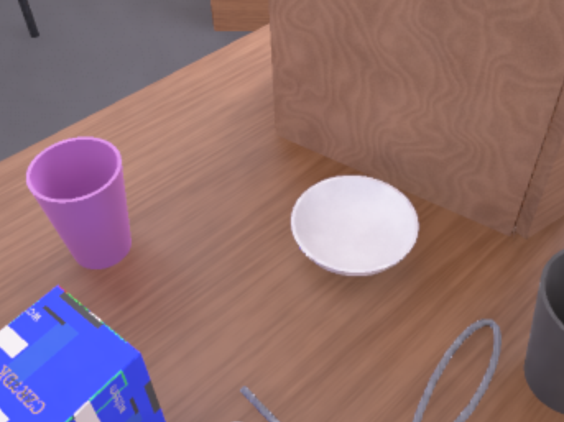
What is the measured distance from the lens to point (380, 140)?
0.62 metres

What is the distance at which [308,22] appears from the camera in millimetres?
576

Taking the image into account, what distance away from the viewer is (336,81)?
604 millimetres

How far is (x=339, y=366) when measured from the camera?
1.723 ft

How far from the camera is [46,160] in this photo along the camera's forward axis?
1.824 ft

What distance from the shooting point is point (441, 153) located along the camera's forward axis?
58.7 centimetres

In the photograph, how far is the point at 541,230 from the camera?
0.61 metres

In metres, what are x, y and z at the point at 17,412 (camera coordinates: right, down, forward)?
(-0.125, 0.095, 0.319)

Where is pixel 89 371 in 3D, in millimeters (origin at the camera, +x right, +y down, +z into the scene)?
(-95, 79, 332)

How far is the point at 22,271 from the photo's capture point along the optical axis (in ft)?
1.96

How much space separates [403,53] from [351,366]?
261 millimetres

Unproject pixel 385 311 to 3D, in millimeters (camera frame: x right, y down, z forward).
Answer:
(88, 85, 557)

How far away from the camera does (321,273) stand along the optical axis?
0.59 meters
